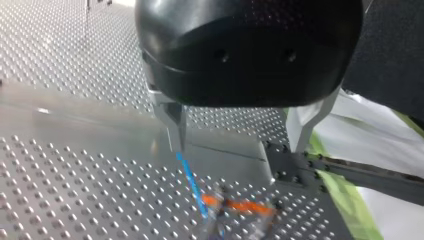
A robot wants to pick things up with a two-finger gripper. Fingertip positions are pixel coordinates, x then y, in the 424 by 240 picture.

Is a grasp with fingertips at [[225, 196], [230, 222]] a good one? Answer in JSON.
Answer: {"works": false, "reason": "slips"}

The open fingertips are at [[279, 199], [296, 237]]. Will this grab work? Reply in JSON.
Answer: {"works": false, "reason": "misses"}

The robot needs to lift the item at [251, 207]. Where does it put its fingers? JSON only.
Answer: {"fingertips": [[246, 201], [250, 223]]}

